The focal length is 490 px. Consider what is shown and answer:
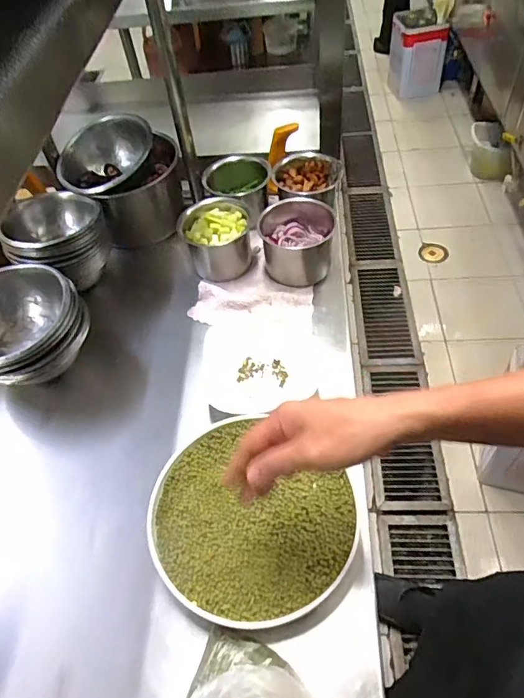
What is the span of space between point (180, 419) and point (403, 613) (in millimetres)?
879

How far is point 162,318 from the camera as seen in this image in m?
0.79

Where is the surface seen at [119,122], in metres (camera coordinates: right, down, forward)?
(-0.240, -0.382, 0.830)

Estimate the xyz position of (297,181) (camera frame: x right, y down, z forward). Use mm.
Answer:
(62, -296, 871)

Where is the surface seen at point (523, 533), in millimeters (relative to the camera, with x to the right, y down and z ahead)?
(708, 500, 1333)

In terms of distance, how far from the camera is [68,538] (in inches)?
24.05

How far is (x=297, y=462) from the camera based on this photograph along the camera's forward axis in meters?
0.37

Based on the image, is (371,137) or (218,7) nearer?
(218,7)

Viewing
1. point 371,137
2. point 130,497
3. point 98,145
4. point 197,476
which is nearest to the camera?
point 197,476

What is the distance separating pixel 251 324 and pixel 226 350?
0.182 feet

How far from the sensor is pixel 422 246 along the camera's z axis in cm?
204.4

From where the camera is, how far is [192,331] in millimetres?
757

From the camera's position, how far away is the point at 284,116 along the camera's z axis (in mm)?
1165

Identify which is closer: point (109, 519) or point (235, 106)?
point (109, 519)

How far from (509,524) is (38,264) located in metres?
1.33

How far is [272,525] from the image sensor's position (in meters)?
0.52

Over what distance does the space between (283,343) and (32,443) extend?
0.37 meters

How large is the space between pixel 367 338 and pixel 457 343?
1.012 ft

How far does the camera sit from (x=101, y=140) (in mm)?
845

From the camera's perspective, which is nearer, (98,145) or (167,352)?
(167,352)

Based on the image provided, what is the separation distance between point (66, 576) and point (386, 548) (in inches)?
38.78

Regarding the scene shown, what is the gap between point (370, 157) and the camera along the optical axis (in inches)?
97.13

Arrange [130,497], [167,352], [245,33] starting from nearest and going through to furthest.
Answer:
[130,497], [167,352], [245,33]
